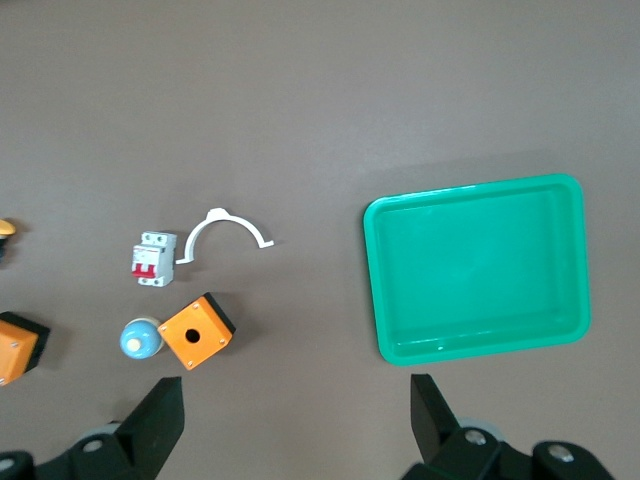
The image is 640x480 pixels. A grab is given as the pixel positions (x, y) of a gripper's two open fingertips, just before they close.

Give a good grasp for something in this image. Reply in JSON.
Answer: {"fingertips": [[215, 202], [220, 226]]}

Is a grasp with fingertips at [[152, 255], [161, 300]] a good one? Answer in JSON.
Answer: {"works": false, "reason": "finger_hits_object"}

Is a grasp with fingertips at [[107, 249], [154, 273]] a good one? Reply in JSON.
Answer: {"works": false, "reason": "finger_hits_object"}

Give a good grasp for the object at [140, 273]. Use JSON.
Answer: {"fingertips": [[127, 252], [182, 265]]}

